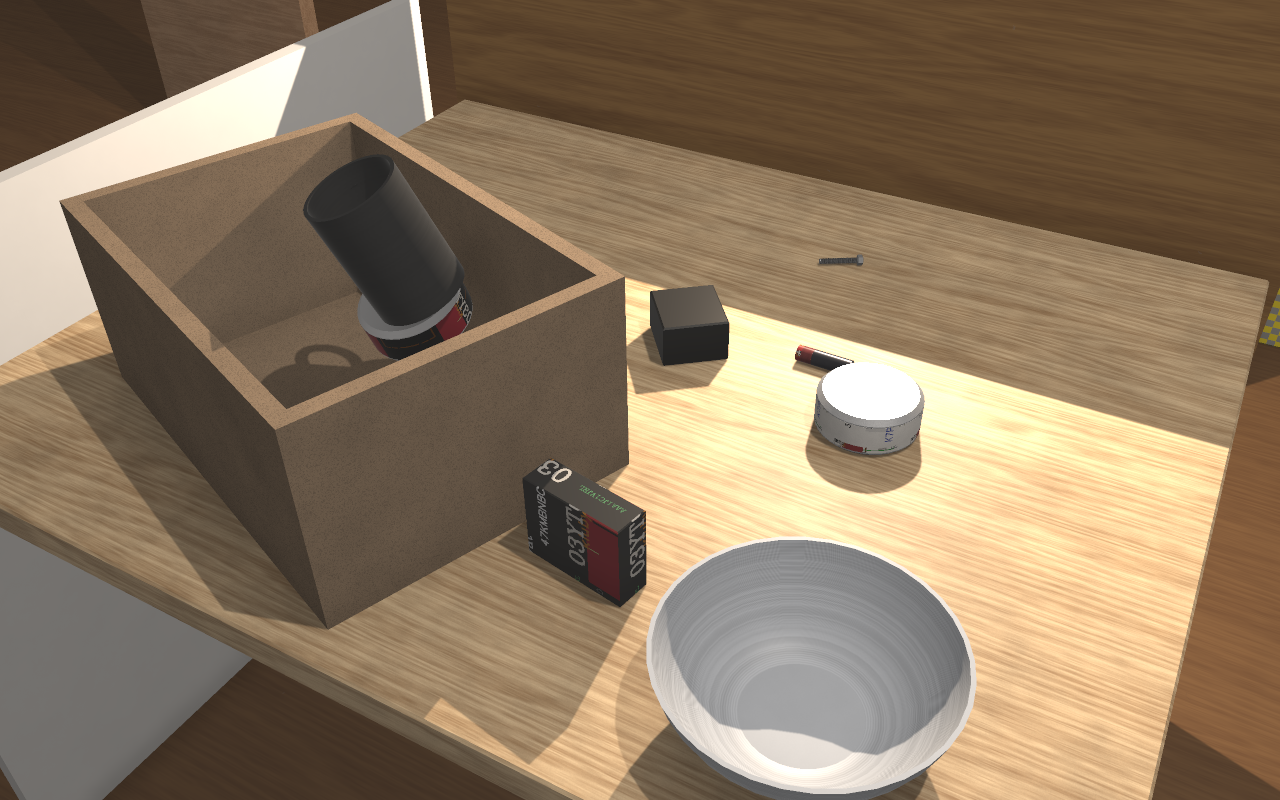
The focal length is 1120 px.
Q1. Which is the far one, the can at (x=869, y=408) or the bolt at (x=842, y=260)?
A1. The bolt.

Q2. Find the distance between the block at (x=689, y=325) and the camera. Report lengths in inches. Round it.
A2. 38 inches.

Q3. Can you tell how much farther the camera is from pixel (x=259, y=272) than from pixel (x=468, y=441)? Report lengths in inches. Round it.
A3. 10 inches.

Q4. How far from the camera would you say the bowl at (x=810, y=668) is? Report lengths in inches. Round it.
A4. 28 inches.

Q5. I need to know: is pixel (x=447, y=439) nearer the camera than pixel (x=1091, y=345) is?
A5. Yes.

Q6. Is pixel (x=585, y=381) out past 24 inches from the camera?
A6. Yes.

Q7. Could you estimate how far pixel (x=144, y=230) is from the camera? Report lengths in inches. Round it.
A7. 36 inches.

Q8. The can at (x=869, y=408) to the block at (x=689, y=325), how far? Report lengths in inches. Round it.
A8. 7 inches.

